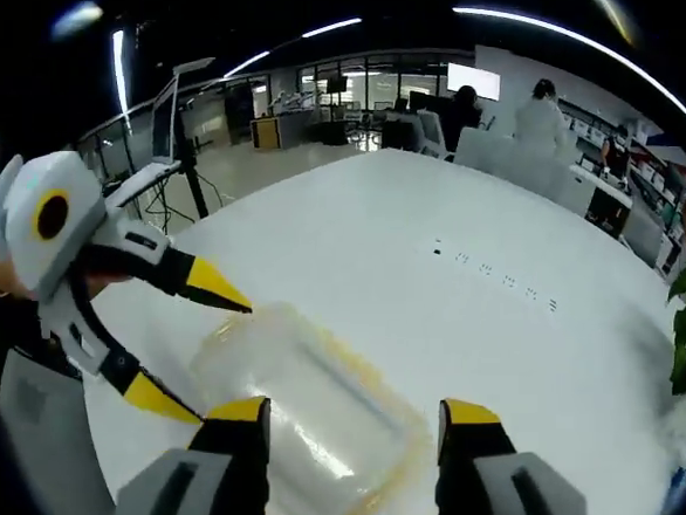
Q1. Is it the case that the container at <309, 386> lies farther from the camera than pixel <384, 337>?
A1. Nope

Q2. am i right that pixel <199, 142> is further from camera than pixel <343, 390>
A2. Yep

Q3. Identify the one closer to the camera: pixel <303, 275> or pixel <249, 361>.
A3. Pixel <249, 361>

